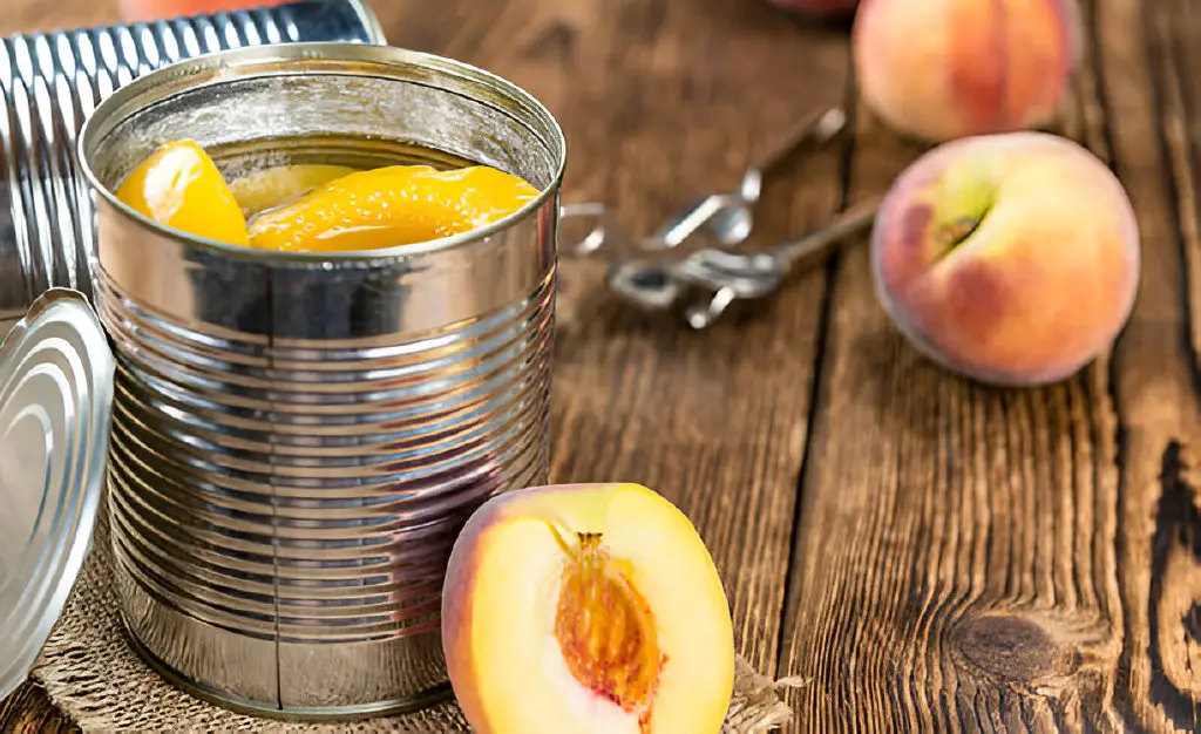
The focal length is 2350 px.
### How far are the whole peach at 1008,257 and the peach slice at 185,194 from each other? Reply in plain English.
From the whole peach at 1008,257 to the peach slice at 185,194 it is 24.0 cm.

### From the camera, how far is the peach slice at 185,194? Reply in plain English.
The range from the camera to the peach slice at 185,194 is 48.5 cm.

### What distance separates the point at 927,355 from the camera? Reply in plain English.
The picture puts the point at 927,355 at a depth of 66.3 cm.

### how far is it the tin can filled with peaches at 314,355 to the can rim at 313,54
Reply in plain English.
The direct distance between the tin can filled with peaches at 314,355 and the can rim at 313,54 works out to 8.5 cm.

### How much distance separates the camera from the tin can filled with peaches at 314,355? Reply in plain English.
By my estimate, the tin can filled with peaches at 314,355 is 46.4 cm from the camera.

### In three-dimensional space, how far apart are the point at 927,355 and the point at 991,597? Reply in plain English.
As the crow flies, the point at 927,355 to the point at 991,597 is 11.7 cm.

